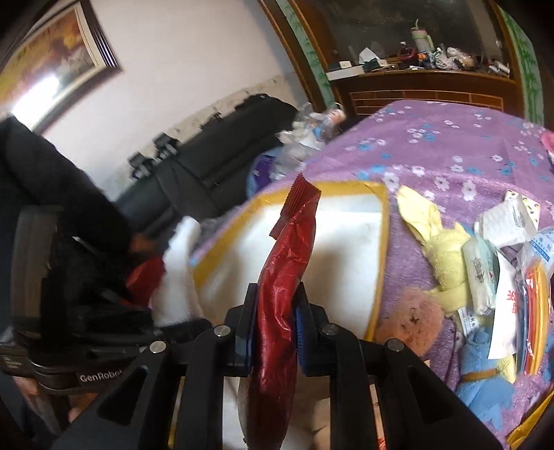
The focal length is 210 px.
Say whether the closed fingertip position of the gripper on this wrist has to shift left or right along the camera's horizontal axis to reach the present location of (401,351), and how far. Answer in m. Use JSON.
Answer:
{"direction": "right", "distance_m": 0.046}

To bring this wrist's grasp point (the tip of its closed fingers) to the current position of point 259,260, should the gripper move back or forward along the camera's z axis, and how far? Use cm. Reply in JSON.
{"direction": "forward", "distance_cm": 12.9}

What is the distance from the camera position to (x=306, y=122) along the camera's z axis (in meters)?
1.142

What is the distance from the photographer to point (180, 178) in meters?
1.007

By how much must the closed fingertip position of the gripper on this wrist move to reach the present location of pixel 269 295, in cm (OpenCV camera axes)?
(-0.4, -0.6, -2.7)

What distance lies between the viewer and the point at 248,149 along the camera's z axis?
1176 millimetres

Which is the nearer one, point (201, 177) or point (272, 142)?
point (201, 177)

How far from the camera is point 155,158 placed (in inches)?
41.47

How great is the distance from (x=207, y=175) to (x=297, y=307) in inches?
43.69

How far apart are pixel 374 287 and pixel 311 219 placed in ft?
0.334

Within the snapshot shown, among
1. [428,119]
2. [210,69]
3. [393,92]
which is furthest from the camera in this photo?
[210,69]

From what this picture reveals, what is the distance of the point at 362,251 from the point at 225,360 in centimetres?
17.9

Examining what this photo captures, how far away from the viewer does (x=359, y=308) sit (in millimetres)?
164

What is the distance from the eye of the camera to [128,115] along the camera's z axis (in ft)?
2.970

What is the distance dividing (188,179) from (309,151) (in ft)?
2.102

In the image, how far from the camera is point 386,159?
12.44 inches

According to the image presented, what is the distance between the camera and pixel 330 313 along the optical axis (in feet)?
0.570

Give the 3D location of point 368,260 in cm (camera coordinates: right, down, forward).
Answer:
(9.2, 2.7, 19.7)

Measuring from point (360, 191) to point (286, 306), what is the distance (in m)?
0.181

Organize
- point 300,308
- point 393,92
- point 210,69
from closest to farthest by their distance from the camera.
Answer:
point 300,308
point 393,92
point 210,69

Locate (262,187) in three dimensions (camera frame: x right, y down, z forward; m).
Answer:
(-0.070, -0.247, 1.124)

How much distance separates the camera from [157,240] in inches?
37.61

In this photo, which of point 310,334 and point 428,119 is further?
point 428,119

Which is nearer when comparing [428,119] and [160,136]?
[428,119]

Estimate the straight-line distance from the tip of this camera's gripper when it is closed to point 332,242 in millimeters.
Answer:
125

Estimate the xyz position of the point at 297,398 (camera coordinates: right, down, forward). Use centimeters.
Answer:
(1.6, 12.6, 12.6)

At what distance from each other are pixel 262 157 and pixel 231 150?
181 millimetres
